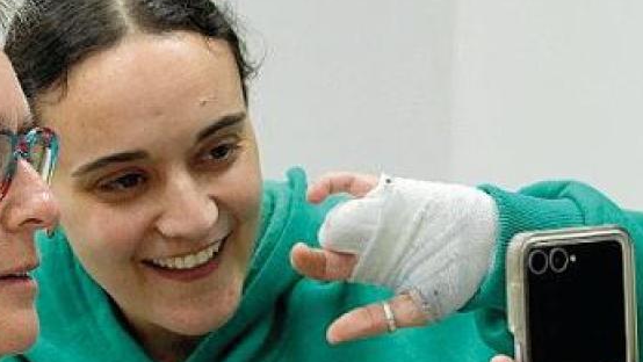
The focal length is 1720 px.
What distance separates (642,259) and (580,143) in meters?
1.90

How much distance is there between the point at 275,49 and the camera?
11.5 feet

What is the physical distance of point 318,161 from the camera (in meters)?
3.58

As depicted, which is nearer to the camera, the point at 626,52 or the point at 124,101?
the point at 124,101

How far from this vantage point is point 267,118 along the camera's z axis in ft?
11.5

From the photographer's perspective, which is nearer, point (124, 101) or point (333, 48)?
point (124, 101)

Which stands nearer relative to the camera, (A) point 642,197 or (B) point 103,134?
(B) point 103,134

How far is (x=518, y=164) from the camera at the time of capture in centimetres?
365

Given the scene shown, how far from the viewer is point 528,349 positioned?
4.28 ft

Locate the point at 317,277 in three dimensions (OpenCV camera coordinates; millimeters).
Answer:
(-4, 94, 1676)

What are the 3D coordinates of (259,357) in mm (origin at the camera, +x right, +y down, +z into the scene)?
(-64, 183, 1782)

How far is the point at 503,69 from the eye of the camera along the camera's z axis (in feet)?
12.1

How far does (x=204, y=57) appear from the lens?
5.55 ft

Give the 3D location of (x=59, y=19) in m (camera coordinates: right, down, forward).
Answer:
(-0.26, -0.16, 1.71)

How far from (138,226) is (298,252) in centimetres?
17

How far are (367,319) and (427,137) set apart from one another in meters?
2.16

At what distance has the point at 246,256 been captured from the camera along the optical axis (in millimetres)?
1763

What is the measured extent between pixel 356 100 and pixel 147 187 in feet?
6.46

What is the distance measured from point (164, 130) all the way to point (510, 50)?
2087 millimetres

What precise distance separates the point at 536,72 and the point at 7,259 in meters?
2.42

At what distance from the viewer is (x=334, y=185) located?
5.49 ft
